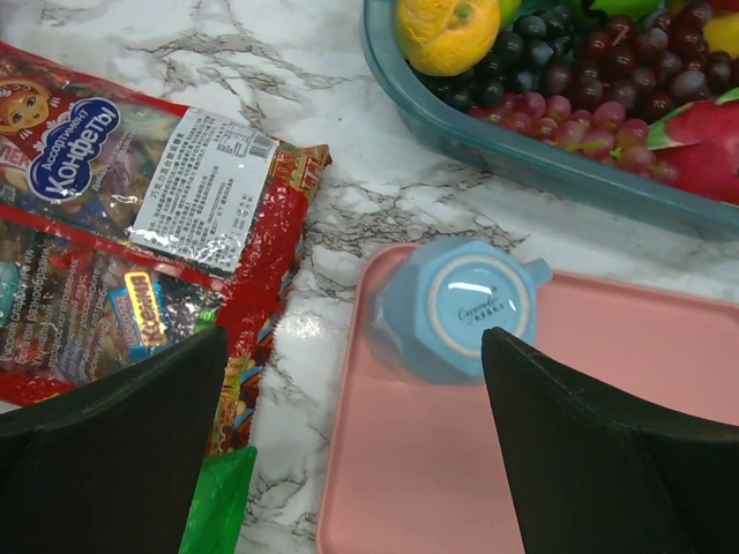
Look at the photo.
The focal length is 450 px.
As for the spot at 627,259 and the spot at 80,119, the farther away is the spot at 627,259.
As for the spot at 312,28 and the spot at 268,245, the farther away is the spot at 312,28.
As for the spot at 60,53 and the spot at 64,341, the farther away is the spot at 60,53.
